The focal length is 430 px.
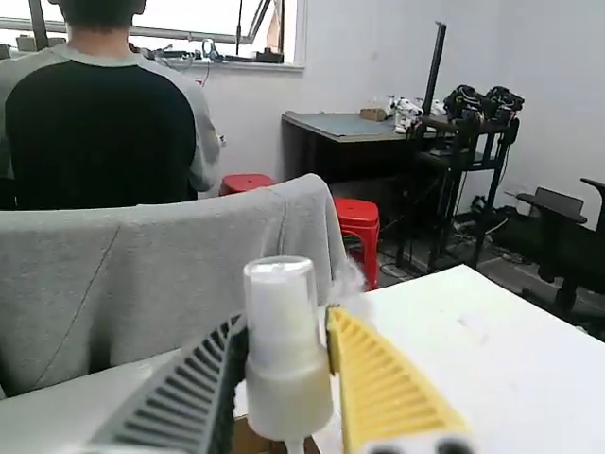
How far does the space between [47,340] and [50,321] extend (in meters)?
0.026

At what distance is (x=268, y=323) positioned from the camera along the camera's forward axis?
0.116 m

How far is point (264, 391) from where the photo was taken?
0.386ft

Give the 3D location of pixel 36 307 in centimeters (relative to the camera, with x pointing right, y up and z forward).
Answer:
(-29.7, -8.8, 47.4)

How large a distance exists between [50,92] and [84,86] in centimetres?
5.1

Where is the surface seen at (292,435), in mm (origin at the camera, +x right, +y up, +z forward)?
(-3, -58, 120)

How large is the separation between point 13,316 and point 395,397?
1.673 feet

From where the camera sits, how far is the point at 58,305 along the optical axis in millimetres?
483

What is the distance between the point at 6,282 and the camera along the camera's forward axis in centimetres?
45.0

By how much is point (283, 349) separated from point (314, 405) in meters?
0.020

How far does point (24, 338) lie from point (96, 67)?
44.9cm

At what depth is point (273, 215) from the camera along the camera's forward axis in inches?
23.11

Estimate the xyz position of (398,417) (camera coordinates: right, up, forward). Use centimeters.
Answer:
(1.8, -3.7, 8.3)

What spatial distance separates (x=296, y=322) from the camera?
0.380ft

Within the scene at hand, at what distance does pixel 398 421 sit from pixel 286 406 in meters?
0.045

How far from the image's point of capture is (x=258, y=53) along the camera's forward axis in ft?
7.035

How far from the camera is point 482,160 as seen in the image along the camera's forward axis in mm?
1955

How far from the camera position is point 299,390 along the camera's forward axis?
117mm
